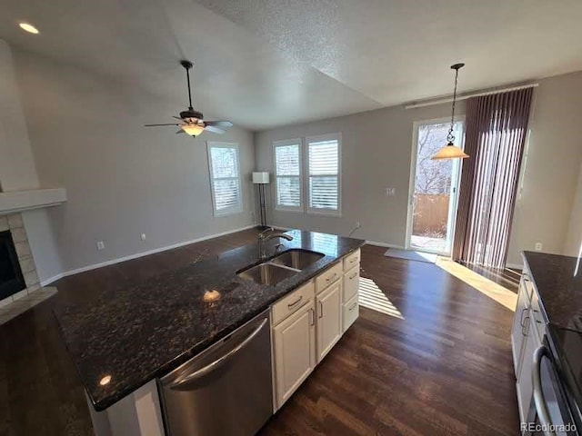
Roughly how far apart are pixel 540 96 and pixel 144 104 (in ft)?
20.2

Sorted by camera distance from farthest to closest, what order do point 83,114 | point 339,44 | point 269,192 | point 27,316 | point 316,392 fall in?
point 269,192 → point 83,114 → point 27,316 → point 339,44 → point 316,392

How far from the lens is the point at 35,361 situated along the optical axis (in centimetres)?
204

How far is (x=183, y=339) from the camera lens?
95 cm

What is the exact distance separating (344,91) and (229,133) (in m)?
3.17

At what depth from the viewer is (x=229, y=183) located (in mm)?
6066

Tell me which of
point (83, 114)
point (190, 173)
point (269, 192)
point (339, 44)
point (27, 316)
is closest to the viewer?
point (339, 44)

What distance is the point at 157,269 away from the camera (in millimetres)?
3914

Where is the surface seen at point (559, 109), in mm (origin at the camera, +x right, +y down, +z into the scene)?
(3485, -1409, 3037)

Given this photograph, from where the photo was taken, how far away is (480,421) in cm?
143

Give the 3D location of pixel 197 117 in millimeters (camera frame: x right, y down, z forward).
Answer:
(-1109, -1196, 2787)

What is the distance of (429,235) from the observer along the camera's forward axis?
14.3 ft

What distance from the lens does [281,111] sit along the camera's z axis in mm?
4738

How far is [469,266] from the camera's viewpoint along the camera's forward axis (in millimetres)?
3678

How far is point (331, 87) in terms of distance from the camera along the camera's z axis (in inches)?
141

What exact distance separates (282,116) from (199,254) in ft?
11.1

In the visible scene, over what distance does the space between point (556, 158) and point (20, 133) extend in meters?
7.20

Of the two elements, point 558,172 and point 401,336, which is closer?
point 401,336

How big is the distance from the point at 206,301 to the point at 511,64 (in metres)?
3.88

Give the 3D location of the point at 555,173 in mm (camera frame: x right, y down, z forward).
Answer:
(3540, -603, 3139)

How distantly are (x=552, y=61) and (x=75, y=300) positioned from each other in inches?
250

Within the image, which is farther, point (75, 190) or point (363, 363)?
point (75, 190)
